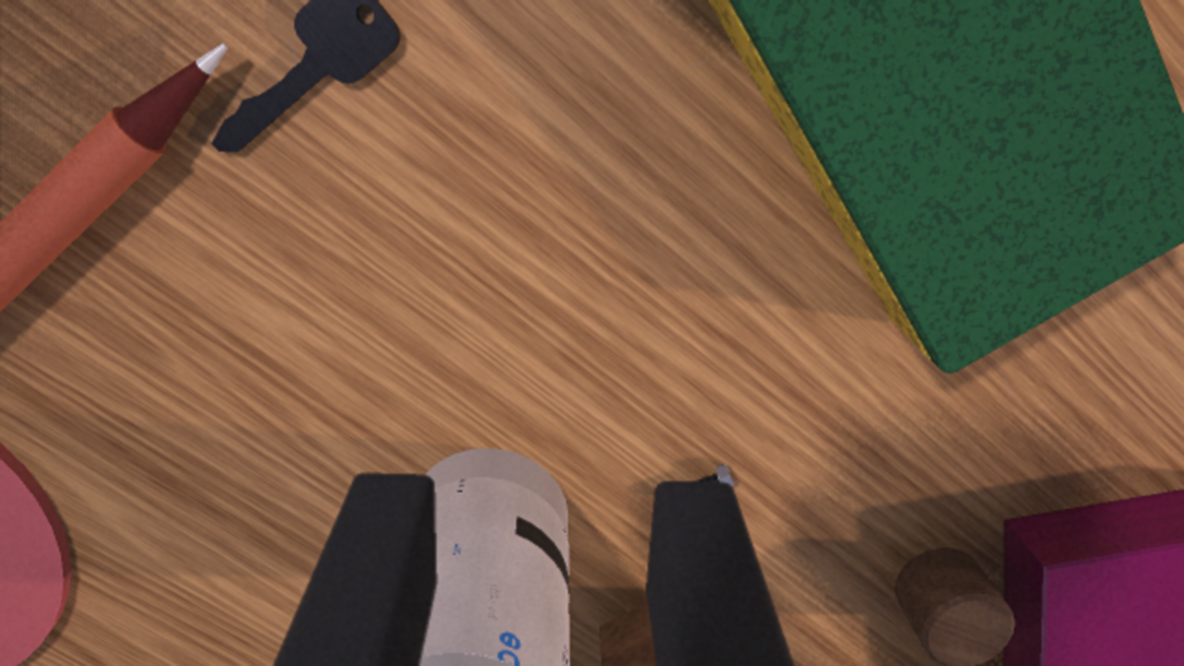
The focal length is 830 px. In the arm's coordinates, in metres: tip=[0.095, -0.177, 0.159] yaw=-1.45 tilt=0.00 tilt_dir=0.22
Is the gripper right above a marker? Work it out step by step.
Marker: at (95, 176)
Where the gripper would land: (552, 296)
Offset right in the picture ~ -0.101 m
Offset up in the picture ~ 0.028 m
Picture right, in the arm's axes = (cos(yaw), sin(yaw)) = (cos(-1.45), sin(-1.45)) = (0.121, -0.993)
Picture up, in the arm's axes = (-sin(yaw), cos(yaw)) = (0.993, 0.121)
Move = offset right * picture right + offset up * picture up = -0.101 * (0.121, -0.993) + 0.028 * (0.993, 0.121) = (0.016, 0.104) m
Goal = tip + move = (0.095, -0.177) + (0.016, 0.104) = (0.111, -0.073) m
Length of the move = sqrt(0.016**2 + 0.104**2) = 0.105 m
Lined up (within 0.02 m)? 0.105 >= 0.02, so no
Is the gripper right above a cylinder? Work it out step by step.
Cylinder: at (953, 607)
Where the gripper would land: (552, 296)
Offset right in the picture ~ 0.111 m
Offset up in the picture ~ -0.076 m
Picture right, in the arm's axes = (cos(yaw), sin(yaw)) = (cos(-1.45), sin(-1.45)) = (0.121, -0.993)
Picture up, in the arm's axes = (-sin(yaw), cos(yaw)) = (0.993, 0.121)
Move = offset right * picture right + offset up * picture up = 0.111 * (0.121, -0.993) + (-0.076) * (0.993, 0.121) = (-0.062, -0.119) m
Goal = tip + move = (0.095, -0.177) + (-0.062, -0.119) = (0.033, -0.296) m
Length of the move = sqrt((-0.062)**2 + (-0.119)**2) = 0.134 m
Lined up (within 0.02 m)? 0.134 >= 0.02, so no
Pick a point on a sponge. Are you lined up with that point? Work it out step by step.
Sponge: at (975, 150)
Where the gripper would land: (552, 296)
Offset right in the picture ~ 0.084 m
Offset up in the picture ~ 0.046 m
Picture right, in the arm's axes = (cos(yaw), sin(yaw)) = (cos(-1.45), sin(-1.45)) = (0.121, -0.993)
Picture up, in the arm's axes = (-sin(yaw), cos(yaw)) = (0.993, 0.121)
Move = offset right * picture right + offset up * picture up = 0.084 * (0.121, -0.993) + 0.046 * (0.993, 0.121) = (0.056, -0.078) m
Goal = tip + move = (0.095, -0.177) + (0.056, -0.078) = (0.151, -0.255) m
Length of the move = sqrt(0.056**2 + (-0.078)**2) = 0.096 m
Lined up (within 0.02 m)? 0.096 >= 0.02, so no
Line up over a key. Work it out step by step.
Key: at (324, 54)
Where the gripper would land: (552, 296)
Offset right in the picture ~ -0.053 m
Offset up in the picture ~ 0.056 m
Picture right, in the arm's axes = (cos(yaw), sin(yaw)) = (cos(-1.45), sin(-1.45)) = (0.121, -0.993)
Picture up, in the arm's axes = (-sin(yaw), cos(yaw)) = (0.993, 0.121)
Move = offset right * picture right + offset up * picture up = -0.053 * (0.121, -0.993) + 0.056 * (0.993, 0.121) = (0.049, 0.059) m
Goal = tip + move = (0.095, -0.177) + (0.049, 0.059) = (0.144, -0.118) m
Length of the move = sqrt(0.049**2 + 0.059**2) = 0.077 m
Lined up before moving (within 0.02 m)? 0.077 >= 0.02, so no
